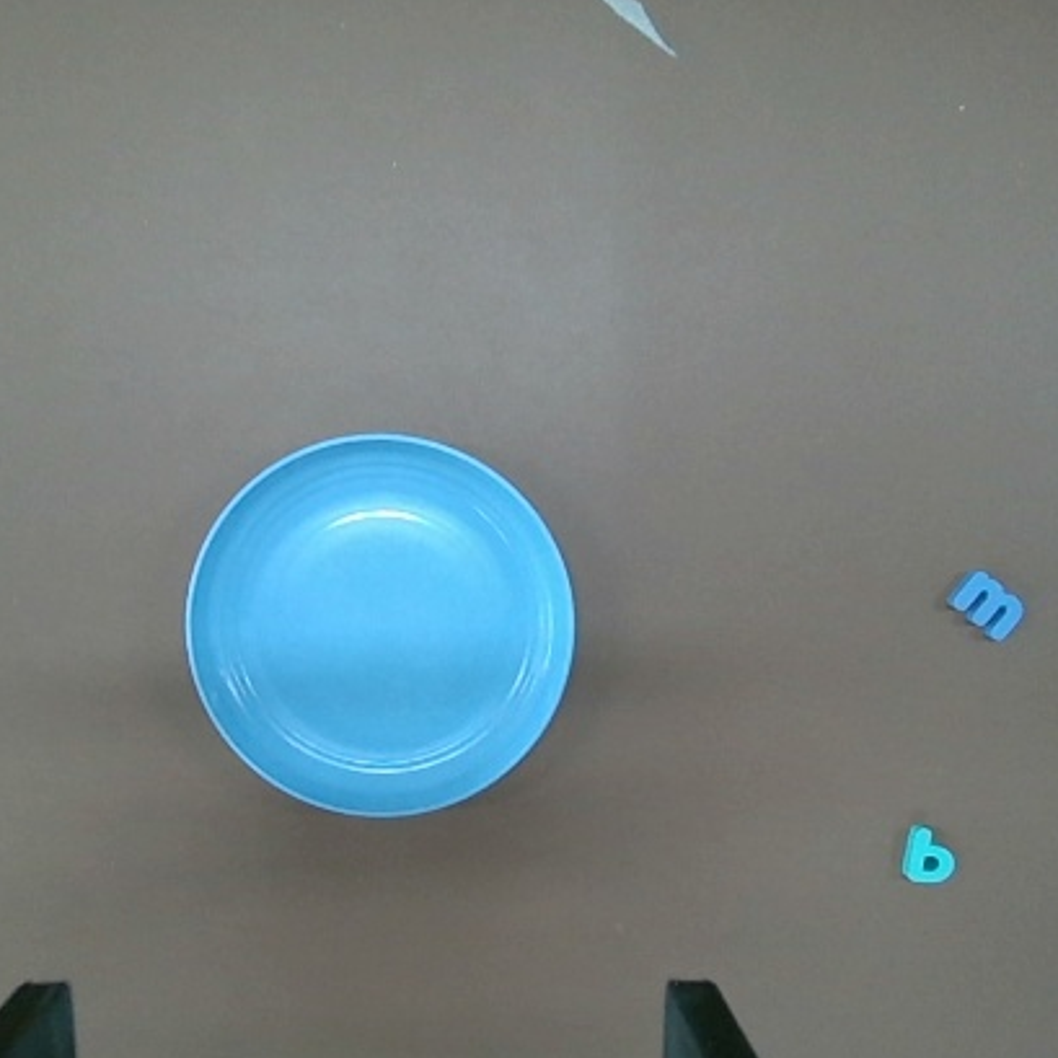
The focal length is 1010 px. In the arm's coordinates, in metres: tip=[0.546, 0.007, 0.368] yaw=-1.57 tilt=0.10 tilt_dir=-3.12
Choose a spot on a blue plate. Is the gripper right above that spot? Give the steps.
Blue plate: pixel (378, 606)
Spot straight below the gripper: (414, 609)
Gap right in the picture ≈ -0.018 m
Gap up in the picture ≈ 0.002 m
Picture right, in the arm's axes = (cos(yaw), sin(yaw)) = (cos(-1.57), sin(-1.57)) = (0.001, -1.000)
Picture up, in the arm's axes = (-sin(yaw), cos(yaw)) = (1.000, 0.001)
Move = gap right * picture right + gap up * picture up = -0.018 * (0.001, -1.000) + 0.002 * (1.000, 0.001) = (0.002, 0.018) m
Target = tip + move = (0.546, 0.007) + (0.002, 0.018) = (0.548, 0.025) m
Length of the move = sqrt(0.002^2 + 0.018^2) = 0.018 m
Lined up (within 0.02 m)? 0.018 < 0.02, so yes
